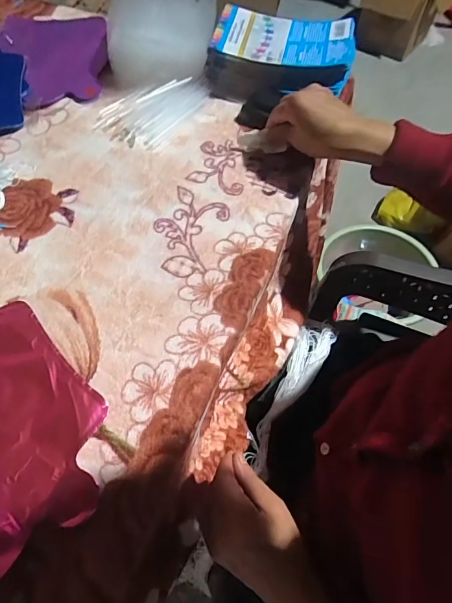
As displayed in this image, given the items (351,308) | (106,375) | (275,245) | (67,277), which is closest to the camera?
(106,375)

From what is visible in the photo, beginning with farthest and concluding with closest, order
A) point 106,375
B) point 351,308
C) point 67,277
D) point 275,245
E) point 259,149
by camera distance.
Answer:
point 351,308, point 259,149, point 275,245, point 67,277, point 106,375

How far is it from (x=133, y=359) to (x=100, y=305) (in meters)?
0.07

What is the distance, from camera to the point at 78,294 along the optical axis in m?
0.40

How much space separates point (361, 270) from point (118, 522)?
493mm

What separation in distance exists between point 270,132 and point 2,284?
0.37 m

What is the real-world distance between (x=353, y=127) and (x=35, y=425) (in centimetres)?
44.6

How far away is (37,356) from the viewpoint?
0.36m

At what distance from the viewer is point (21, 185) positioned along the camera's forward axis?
46.9cm

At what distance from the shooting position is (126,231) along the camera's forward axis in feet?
1.46

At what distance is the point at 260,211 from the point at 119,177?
0.18m

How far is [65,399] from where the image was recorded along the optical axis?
0.34 metres

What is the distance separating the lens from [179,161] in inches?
19.90

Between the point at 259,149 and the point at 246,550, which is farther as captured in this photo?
the point at 259,149

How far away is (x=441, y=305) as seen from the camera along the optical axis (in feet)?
2.04

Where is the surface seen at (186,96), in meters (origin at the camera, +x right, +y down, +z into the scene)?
(-0.059, -0.292, 0.553)

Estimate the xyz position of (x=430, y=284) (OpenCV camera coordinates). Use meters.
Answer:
(0.293, -0.024, 0.602)

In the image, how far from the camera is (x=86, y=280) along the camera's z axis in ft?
1.34

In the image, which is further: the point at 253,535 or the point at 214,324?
the point at 214,324

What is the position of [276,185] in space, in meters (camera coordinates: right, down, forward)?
(0.060, -0.144, 0.493)

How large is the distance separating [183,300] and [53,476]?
8.04 inches

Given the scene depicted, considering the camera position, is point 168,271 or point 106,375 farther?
point 168,271

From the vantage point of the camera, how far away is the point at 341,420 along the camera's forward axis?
414mm
